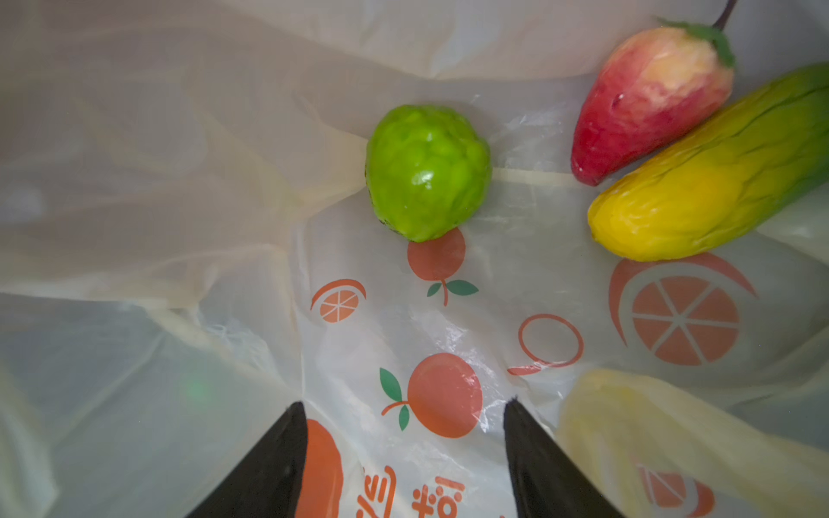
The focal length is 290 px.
| the yellow-green fruit @ [718, 188] L/R of the jaws | right |
| the red-pink fruit @ [646, 102] forward separation from the gripper tips along the gripper's axis | 8.3 cm |
| fingertip-to-bright green fruit @ [428, 173] lateral offset | right: 1.5 cm |
